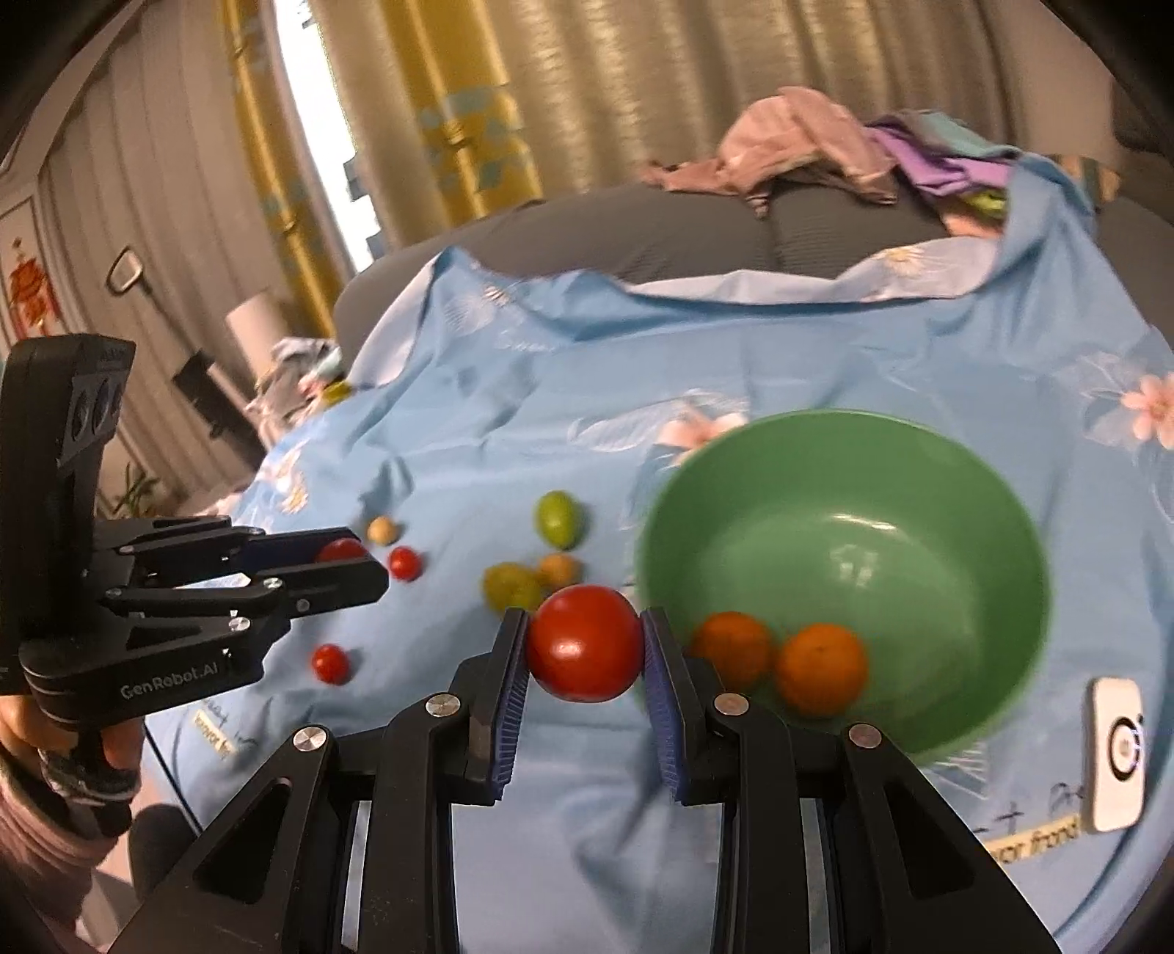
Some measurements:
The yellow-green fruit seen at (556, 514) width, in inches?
Looks like 1.6 inches.

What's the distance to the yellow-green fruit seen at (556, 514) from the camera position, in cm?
31.5 centimetres, roughly.

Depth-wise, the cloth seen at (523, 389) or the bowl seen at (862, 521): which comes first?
Pretty sure it's the bowl.

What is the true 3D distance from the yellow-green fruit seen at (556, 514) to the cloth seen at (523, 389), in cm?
24.7 centimetres

